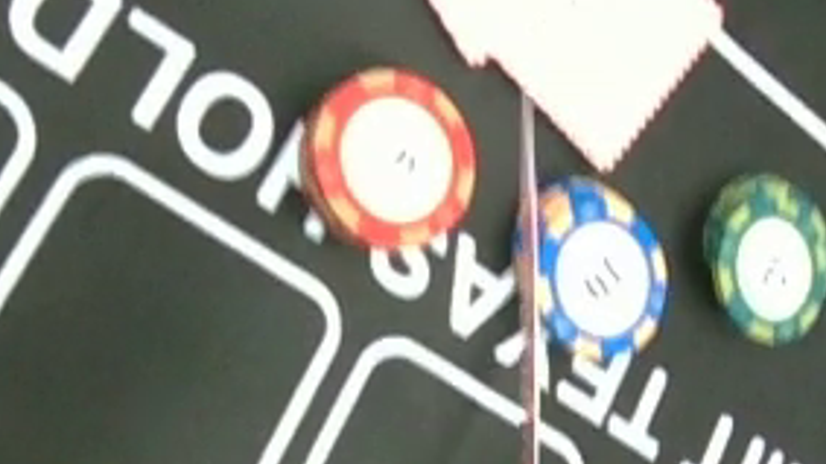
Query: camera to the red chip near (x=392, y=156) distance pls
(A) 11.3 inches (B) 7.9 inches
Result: A
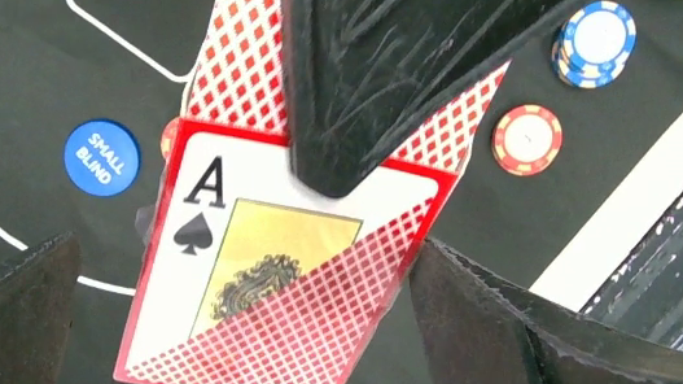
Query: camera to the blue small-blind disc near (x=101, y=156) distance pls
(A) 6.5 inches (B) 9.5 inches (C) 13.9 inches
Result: C
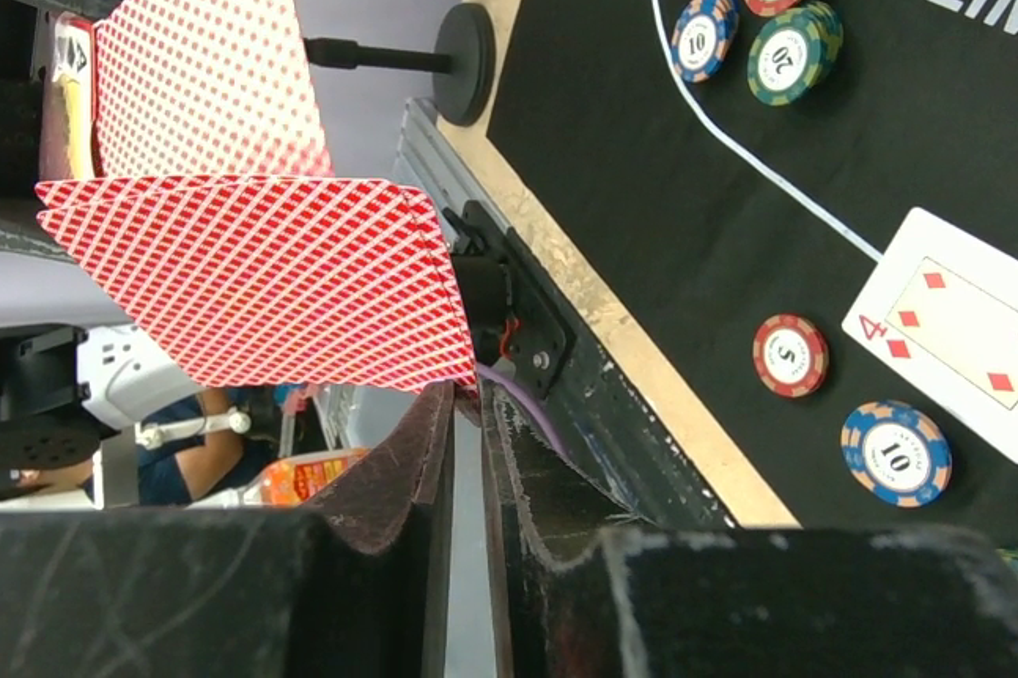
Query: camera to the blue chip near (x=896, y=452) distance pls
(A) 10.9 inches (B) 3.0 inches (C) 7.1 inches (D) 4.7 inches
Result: A
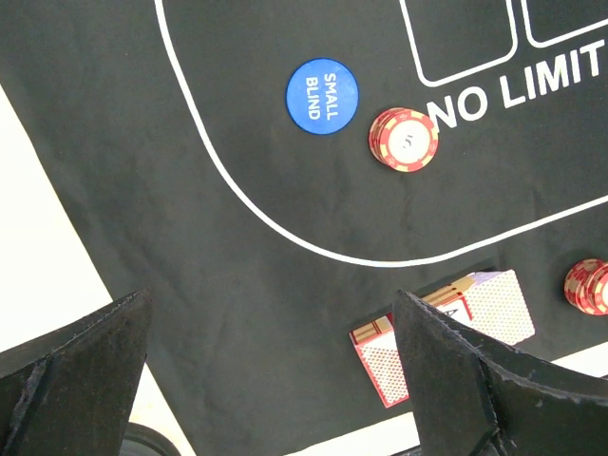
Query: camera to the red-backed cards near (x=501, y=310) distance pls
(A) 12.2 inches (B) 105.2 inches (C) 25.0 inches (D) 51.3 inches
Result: A
